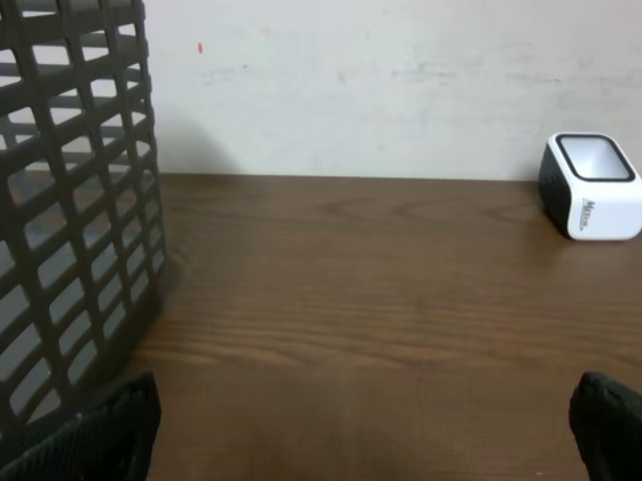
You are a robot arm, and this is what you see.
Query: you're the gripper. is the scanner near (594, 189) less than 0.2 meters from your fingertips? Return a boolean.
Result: False
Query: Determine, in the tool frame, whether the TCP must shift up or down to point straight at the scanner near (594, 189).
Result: Down
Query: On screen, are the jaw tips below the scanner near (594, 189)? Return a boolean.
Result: True
